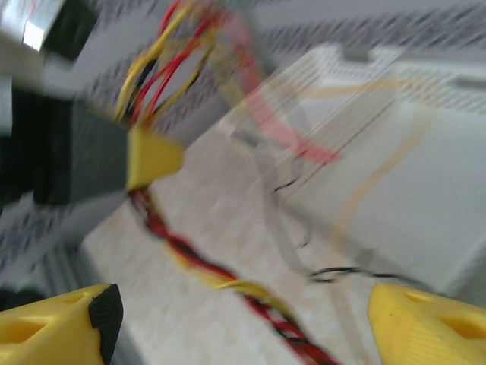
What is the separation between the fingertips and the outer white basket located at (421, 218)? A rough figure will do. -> about 353 mm
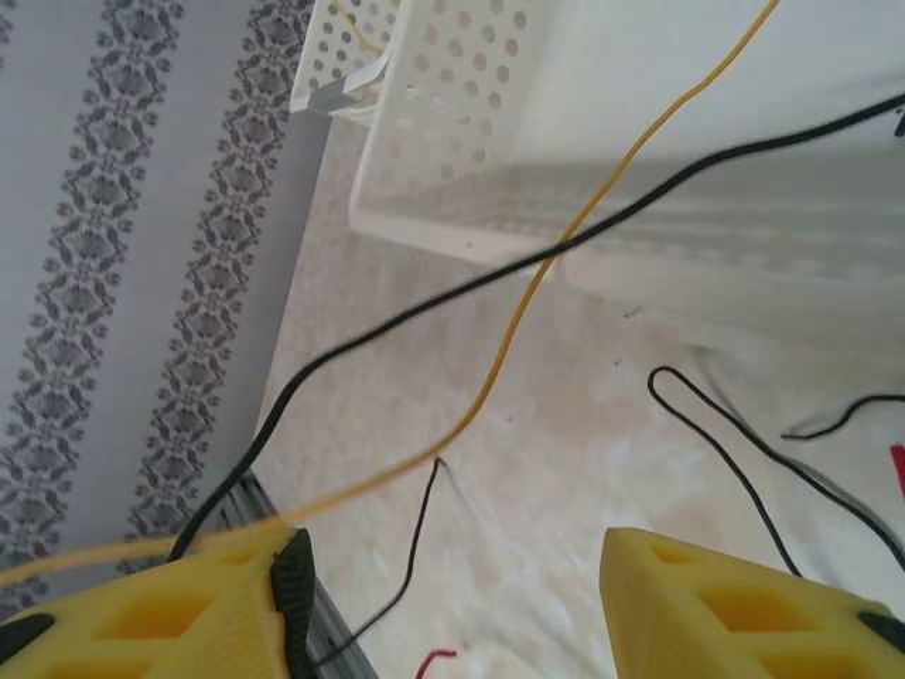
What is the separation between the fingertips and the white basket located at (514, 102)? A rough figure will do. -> about 272 mm
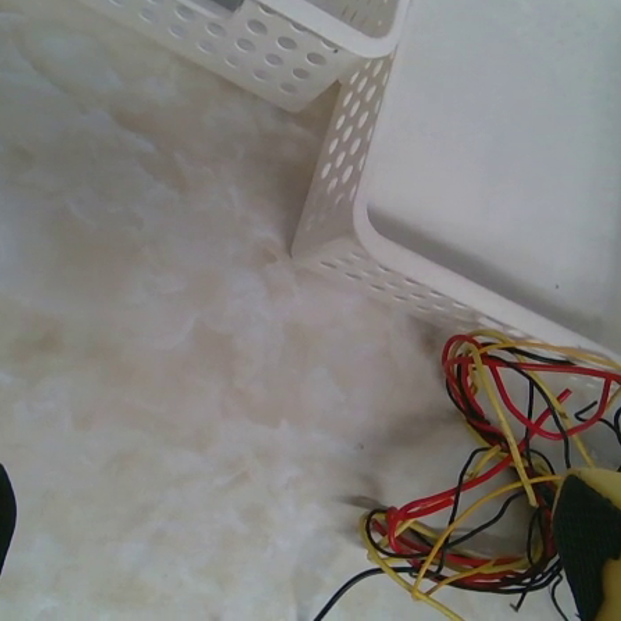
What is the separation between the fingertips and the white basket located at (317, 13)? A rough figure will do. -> about 187 mm
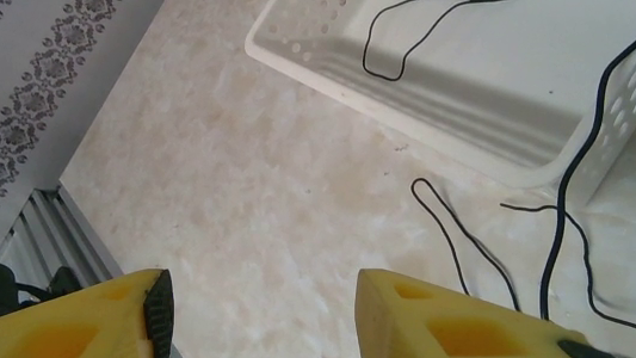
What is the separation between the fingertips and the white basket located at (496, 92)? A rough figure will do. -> about 271 mm
